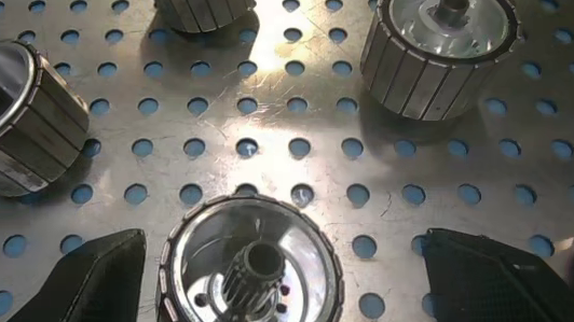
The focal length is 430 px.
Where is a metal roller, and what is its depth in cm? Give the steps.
Pixel: (442, 29)
Opposite edges: (371, 26), (497, 64)
Apparent size = sqrt((497 - 371)^2 + (64 - 26)^2) = 132 px
Actual size: about 3.2 cm
Distance = focal length * actual size / apparent size = 430 * 3.2 / 132 = 10.4 cm
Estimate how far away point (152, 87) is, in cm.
13.6
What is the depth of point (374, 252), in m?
0.108
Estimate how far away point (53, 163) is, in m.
0.109
